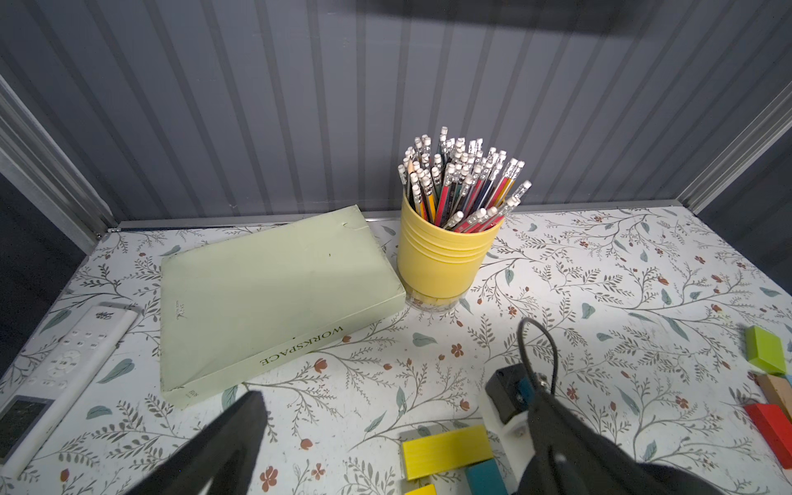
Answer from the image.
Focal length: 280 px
**After flipping this image so top swaps with bottom, is the pale green book on the left or right?**
left

**From the camera's view, to sweep the pale green book away from the gripper, do you sweep to the right?**
no

